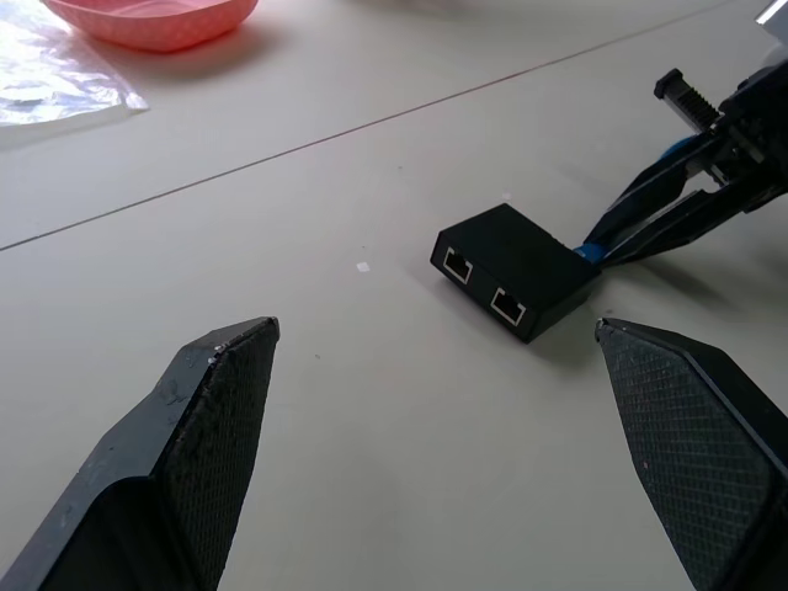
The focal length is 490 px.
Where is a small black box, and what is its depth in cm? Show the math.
Location: (496, 255)
Endpoints: (461, 222), (569, 312)
Span in the image = √((569 - 461)² + (312 - 222)²) = 141 px
True span ≈ 5.9 cm
Distance = focal length · true span / span in the image = 490 · 5.9 / 141 = 20.5 cm
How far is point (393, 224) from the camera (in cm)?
22.5
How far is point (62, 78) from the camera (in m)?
0.281
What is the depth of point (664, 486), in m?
0.075
